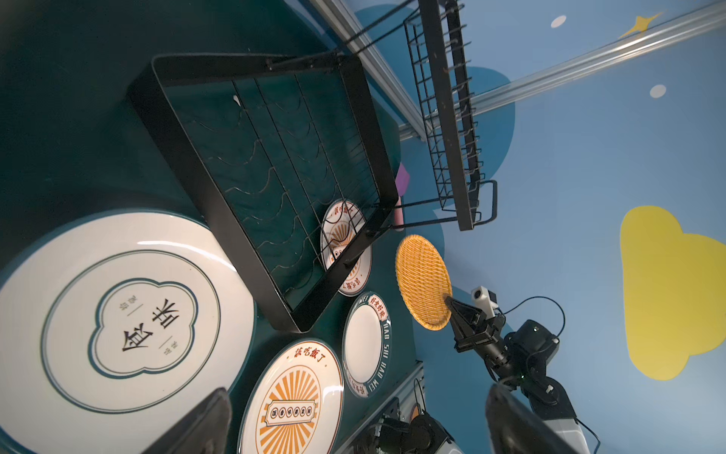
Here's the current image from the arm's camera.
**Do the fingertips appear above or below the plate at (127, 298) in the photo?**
The fingertips appear below the plate at (127, 298) in the photo.

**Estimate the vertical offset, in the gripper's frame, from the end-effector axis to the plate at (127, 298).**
Go 0.047 m down.

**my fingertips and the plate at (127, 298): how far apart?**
About 0.241 m straight-line.

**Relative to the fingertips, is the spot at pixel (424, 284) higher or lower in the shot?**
The spot at pixel (424, 284) is higher in the shot.

